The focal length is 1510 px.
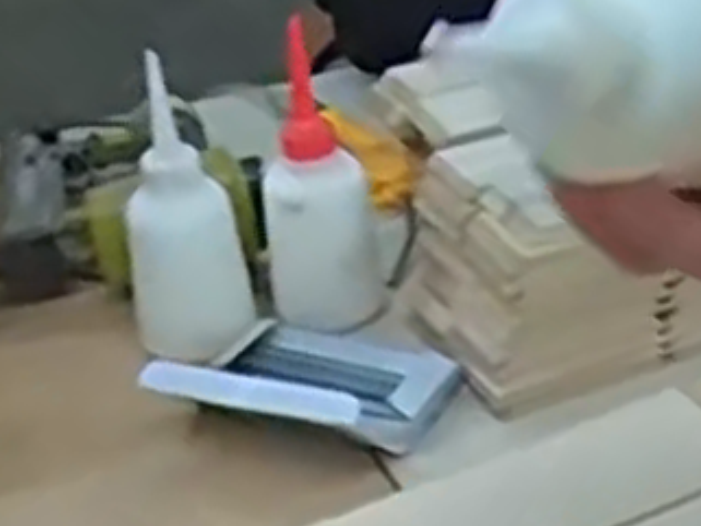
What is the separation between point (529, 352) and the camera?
730mm

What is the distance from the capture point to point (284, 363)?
80.0cm

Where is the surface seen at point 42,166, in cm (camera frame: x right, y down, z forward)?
(-19.8, -6.3, 100.2)

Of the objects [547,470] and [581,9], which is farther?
[547,470]

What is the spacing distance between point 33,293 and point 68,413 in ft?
0.44

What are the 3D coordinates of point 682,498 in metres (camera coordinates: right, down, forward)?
(0.112, 0.080, 0.505)

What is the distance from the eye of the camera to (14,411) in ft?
2.62

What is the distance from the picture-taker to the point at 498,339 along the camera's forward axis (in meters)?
0.74

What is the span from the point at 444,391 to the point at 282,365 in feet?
0.29

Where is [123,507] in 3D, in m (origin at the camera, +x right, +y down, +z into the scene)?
(-0.104, 0.113, 0.718)

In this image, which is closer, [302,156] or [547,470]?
[547,470]

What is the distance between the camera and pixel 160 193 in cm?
79.2

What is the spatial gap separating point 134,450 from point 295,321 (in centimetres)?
14.1

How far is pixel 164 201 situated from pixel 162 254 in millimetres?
28

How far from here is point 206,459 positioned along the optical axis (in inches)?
29.08

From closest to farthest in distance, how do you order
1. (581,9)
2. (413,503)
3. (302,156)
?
(581,9), (413,503), (302,156)

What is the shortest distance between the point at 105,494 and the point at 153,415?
54 millimetres

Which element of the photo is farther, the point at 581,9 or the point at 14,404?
the point at 14,404

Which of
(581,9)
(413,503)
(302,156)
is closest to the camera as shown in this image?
(581,9)

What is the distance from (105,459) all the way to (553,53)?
498 millimetres

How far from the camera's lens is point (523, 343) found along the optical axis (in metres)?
0.73

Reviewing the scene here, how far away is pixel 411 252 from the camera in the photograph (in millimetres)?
859

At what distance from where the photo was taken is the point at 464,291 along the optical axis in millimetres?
770
